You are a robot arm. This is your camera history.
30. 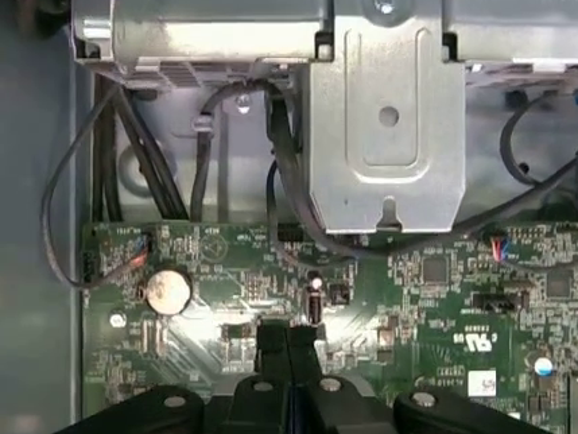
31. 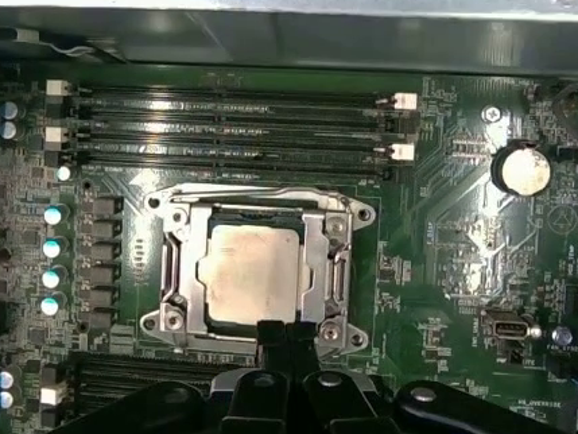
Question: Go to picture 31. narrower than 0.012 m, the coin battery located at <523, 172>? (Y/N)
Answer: N.

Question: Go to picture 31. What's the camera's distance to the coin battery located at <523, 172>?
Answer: 0.224 m.

